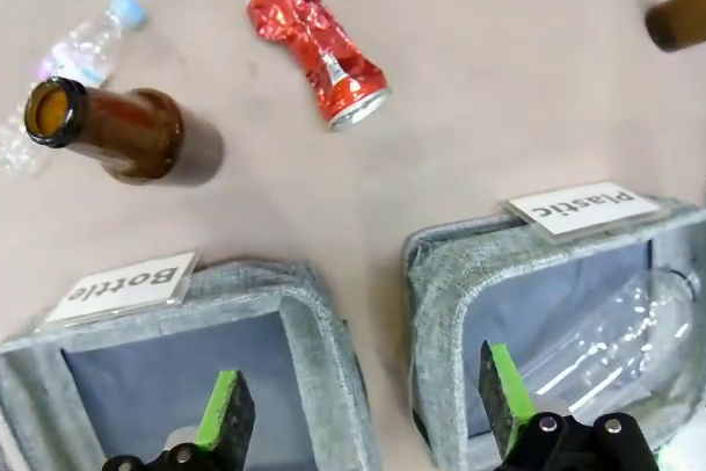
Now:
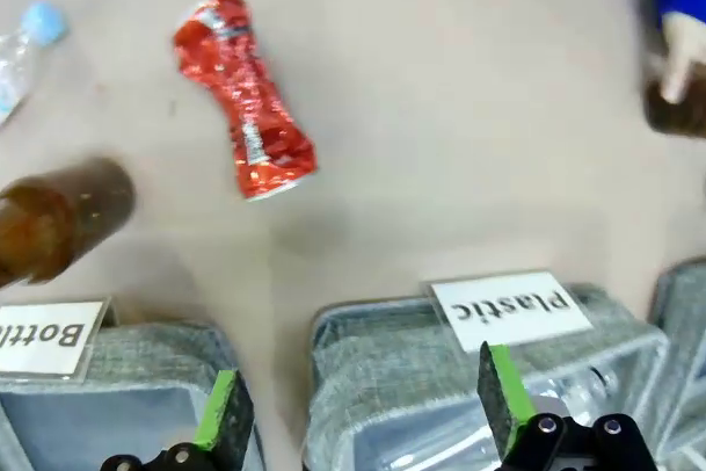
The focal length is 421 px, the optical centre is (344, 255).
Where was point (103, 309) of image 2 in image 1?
[196, 256]
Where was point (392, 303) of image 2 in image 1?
[475, 221]
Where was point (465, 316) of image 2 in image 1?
[546, 213]
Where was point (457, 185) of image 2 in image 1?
[510, 106]
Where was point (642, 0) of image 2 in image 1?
out of view
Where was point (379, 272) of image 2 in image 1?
[458, 193]
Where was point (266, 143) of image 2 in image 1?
[343, 68]
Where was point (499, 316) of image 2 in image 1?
[575, 210]
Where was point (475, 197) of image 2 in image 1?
[529, 116]
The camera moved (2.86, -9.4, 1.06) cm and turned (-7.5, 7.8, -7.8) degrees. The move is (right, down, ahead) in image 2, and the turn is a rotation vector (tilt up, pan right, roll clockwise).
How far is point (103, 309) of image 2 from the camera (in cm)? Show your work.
Same point in image 1: (196, 256)
Lens distortion: too large to triangulate
Depth ≈ 27.4 cm
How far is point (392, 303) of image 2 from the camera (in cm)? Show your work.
Same point in image 1: (475, 221)
Lens distortion: small
Corrected for the turn = (475, 221) rotated by (7.5, -7.8, 7.8) degrees = (423, 181)
Parallax in y = 181 - 303 = -122 px
Pixels from centre = 181 - 255 = -74 px
Depth = (focal length * move down - pixels from centre * move ahead) / parallax = (421 * (-9.4) - (-74) * 1.06) / (-122) = (-3957.4 - (-78.44)) / (-122) = -3878.96 / (-122) = 31.8 cm
